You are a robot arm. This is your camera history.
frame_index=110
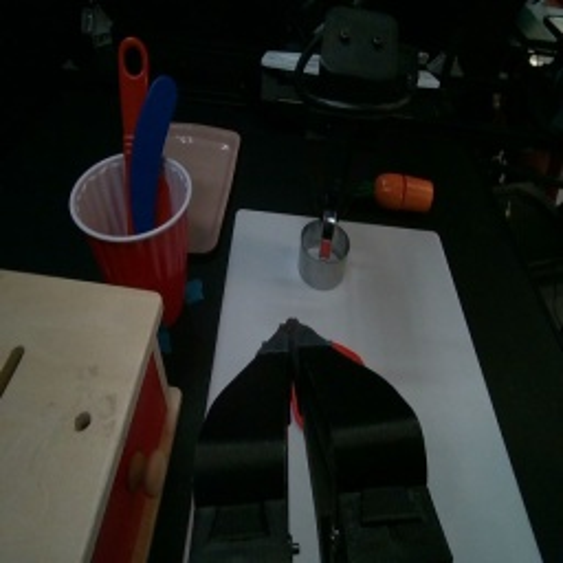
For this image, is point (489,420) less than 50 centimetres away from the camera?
Yes.
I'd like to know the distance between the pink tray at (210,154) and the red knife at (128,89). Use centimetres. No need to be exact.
Roughly 22 centimetres.
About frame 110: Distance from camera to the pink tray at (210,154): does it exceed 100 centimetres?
No.
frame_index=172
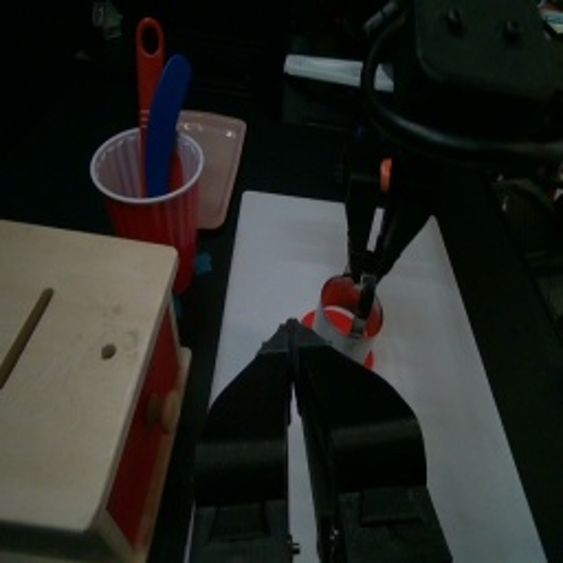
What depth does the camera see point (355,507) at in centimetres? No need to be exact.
Approximately 7 centimetres.
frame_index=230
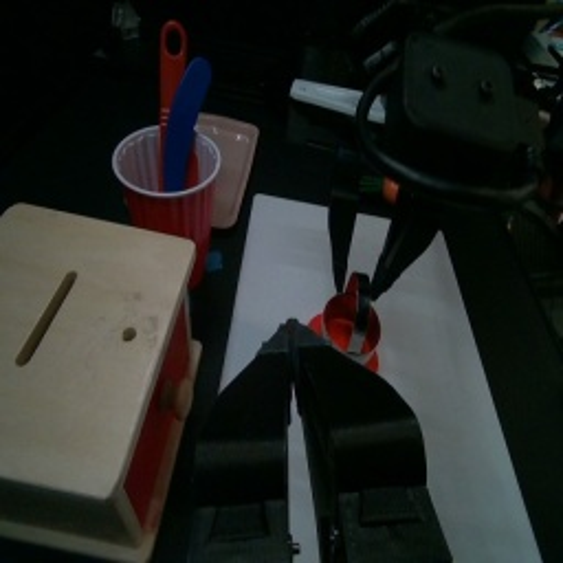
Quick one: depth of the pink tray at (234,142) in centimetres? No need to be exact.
56 centimetres or so.
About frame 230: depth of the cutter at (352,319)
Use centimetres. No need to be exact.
It's roughly 33 centimetres from the lens.
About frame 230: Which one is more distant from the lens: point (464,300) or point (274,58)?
The farther one is point (274,58).
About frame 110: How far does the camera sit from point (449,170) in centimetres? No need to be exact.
About 56 centimetres.
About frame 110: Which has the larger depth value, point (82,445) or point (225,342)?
That would be point (225,342).
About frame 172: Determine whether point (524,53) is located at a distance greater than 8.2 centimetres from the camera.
Yes.
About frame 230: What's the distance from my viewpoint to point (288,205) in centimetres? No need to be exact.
Looks like 49 centimetres.
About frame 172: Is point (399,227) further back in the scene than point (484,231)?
No.
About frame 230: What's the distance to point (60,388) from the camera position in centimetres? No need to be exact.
Around 19 centimetres.
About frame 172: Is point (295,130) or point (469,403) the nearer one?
Point (469,403), I think.
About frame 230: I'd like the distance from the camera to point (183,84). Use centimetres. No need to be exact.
34 centimetres from the camera.
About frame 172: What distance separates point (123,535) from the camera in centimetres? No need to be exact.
I'd say 22 centimetres.
